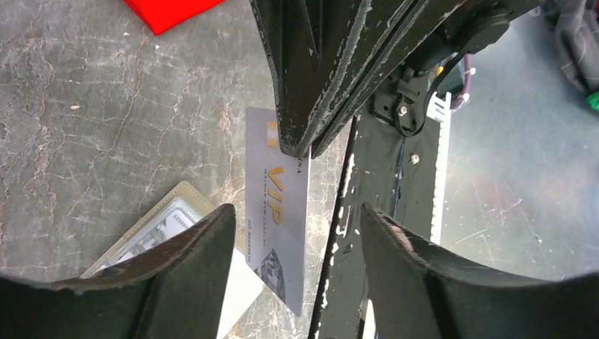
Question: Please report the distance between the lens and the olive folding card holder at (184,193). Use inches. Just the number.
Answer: 9.5

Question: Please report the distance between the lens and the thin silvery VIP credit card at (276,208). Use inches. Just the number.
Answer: 5.5

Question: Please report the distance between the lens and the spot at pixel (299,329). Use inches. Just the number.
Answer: 10.3

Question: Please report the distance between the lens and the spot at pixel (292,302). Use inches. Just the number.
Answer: 5.4

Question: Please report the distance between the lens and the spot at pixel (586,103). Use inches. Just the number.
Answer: 21.7

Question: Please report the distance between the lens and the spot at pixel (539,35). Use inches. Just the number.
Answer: 21.0

